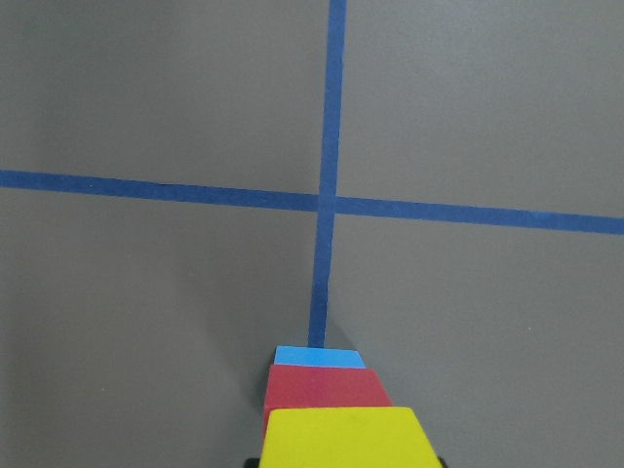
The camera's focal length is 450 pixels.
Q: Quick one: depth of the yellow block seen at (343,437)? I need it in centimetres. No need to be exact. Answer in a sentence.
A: From the lens, the yellow block seen at (343,437) is about 14 cm away.
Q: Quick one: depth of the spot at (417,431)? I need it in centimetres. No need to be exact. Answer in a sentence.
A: From the lens, the spot at (417,431) is about 15 cm away.
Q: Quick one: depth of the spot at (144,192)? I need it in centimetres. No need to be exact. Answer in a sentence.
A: From the lens, the spot at (144,192) is about 26 cm away.
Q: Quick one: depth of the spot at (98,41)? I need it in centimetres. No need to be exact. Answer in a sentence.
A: From the lens, the spot at (98,41) is about 26 cm away.
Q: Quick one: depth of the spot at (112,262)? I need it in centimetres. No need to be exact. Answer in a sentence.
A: From the lens, the spot at (112,262) is about 26 cm away.
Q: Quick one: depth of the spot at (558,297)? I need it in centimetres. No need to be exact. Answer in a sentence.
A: From the lens, the spot at (558,297) is about 27 cm away.
